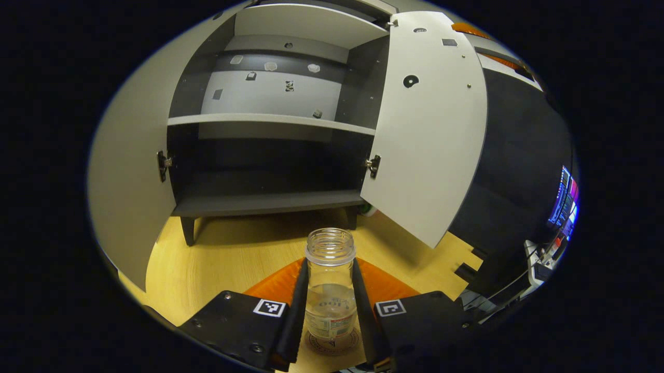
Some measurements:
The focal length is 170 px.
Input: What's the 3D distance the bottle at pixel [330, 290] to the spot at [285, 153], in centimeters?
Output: That's roughly 48.5 cm.
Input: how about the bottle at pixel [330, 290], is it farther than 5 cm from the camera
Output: Yes
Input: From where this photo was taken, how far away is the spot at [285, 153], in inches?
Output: Around 20.2 in.
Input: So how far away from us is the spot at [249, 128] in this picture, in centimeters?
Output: That's 42.4 cm.
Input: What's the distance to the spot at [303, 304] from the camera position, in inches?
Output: It's roughly 3.0 in from the lens.
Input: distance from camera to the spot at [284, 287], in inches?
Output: 3.7 in or so.
